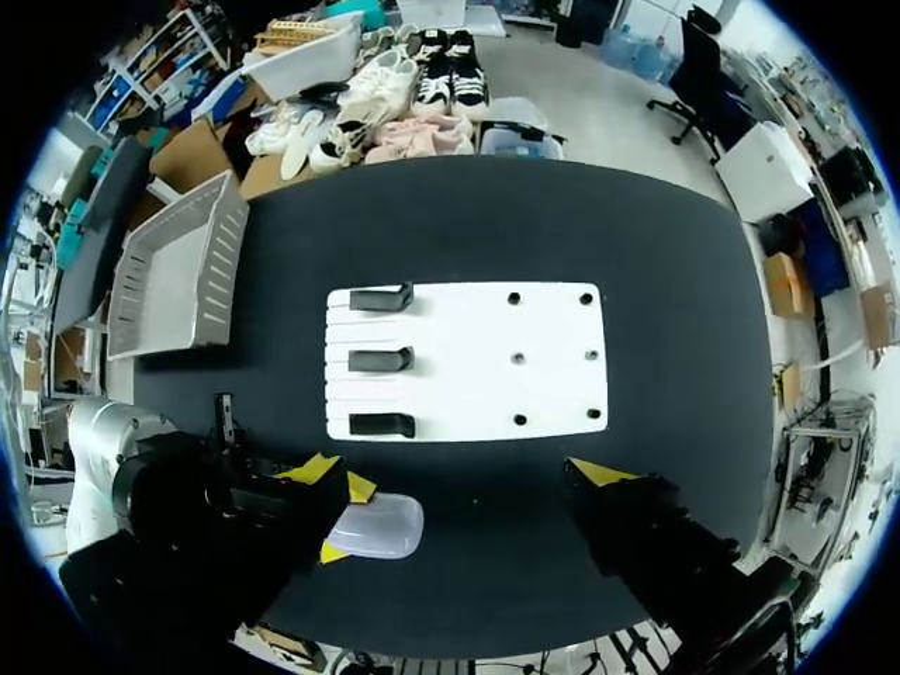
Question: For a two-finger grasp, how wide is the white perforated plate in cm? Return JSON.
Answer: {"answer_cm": 16.0}

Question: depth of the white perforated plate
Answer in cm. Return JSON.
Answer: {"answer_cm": 29.1}

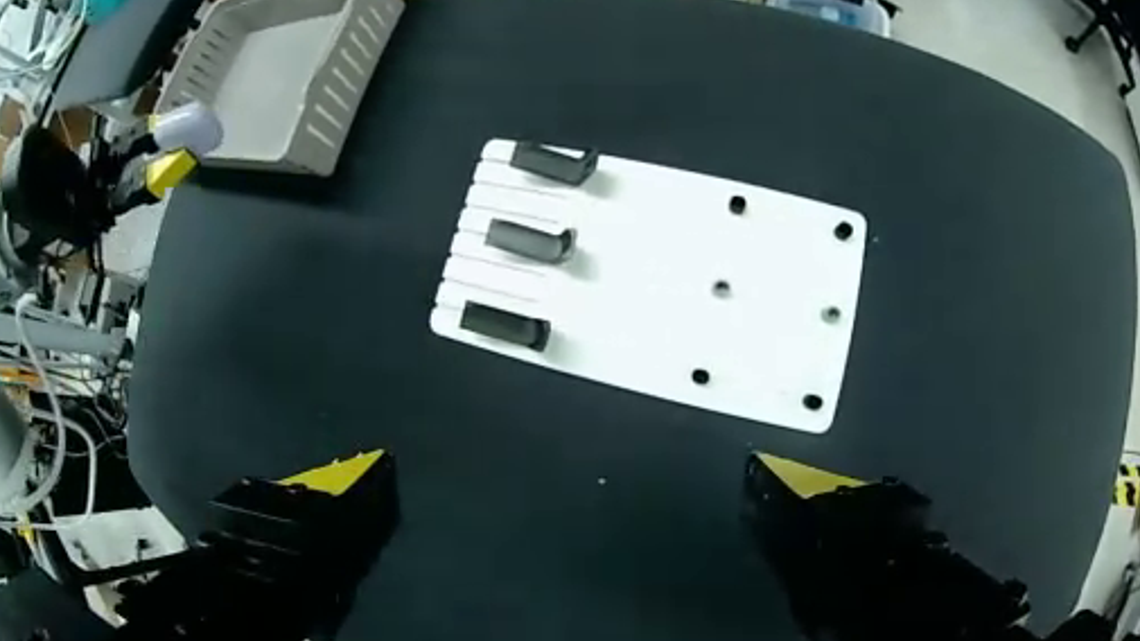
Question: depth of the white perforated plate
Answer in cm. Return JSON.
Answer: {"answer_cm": 31.3}

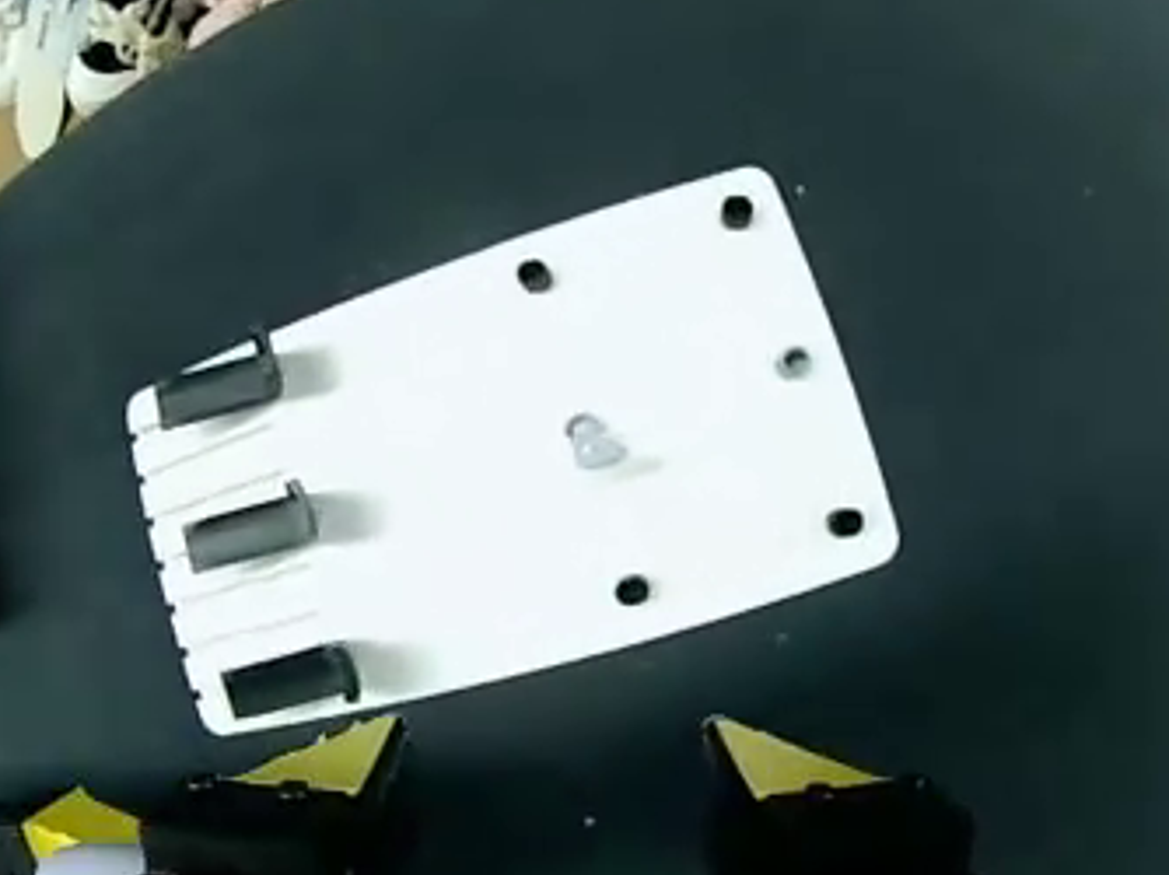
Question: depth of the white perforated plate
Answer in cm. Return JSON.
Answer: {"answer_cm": 27.4}

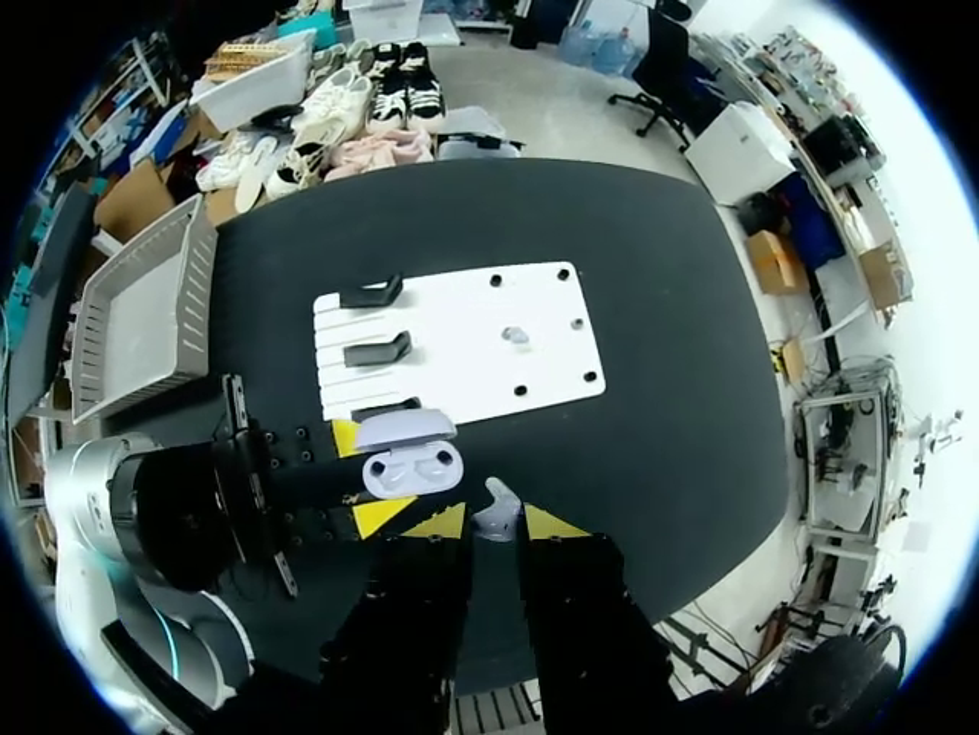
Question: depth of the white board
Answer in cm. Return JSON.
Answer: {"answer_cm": 32.2}

